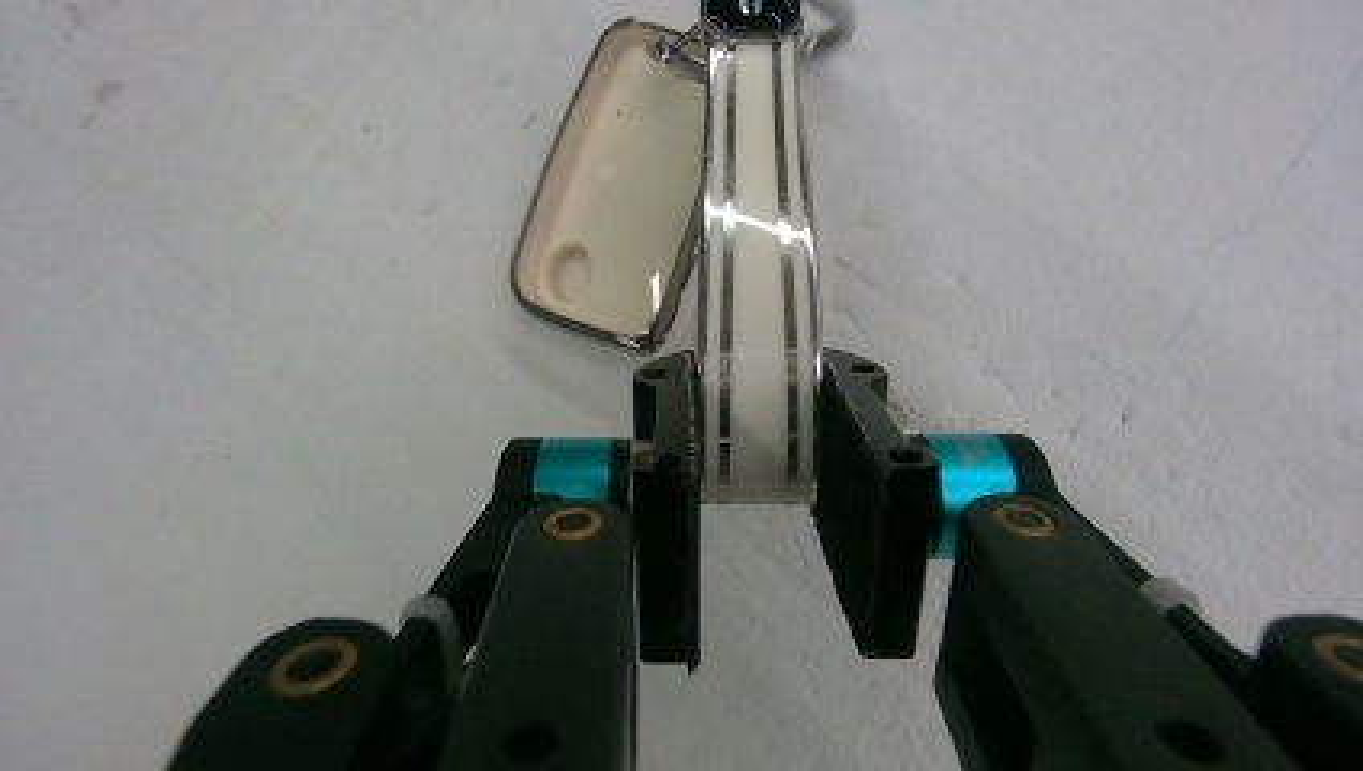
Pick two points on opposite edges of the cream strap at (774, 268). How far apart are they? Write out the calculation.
Physical span ≈ 1.5 cm
Opposite edges: (702, 268), (814, 268)
Span in the image = 814 − 702 = 112 px
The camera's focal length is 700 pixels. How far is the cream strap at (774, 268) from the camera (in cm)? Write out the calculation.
Distance = focal length × physical span / span in the image = 700 × 1.5 / 112 = 9.4 cm
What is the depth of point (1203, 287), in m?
0.140
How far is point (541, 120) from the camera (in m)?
0.171
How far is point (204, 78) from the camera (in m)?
0.189
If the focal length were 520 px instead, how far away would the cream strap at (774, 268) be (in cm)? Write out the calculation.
Distance = focal length × physical span / span in the image = 520 × 1.5 / 112 = 7.0 cm
